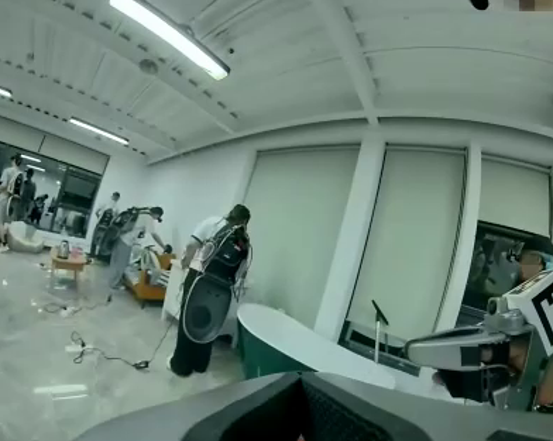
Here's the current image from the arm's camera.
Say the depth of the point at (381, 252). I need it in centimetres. Around 182 centimeters.
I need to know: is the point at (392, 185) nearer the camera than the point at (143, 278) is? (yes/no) Yes
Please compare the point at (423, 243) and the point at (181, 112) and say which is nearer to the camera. That would be the point at (423, 243).
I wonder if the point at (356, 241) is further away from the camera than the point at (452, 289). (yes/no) Yes
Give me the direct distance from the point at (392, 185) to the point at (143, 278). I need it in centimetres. The distance is about 316 centimeters.
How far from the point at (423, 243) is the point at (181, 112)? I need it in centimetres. It comes to 366 centimeters.
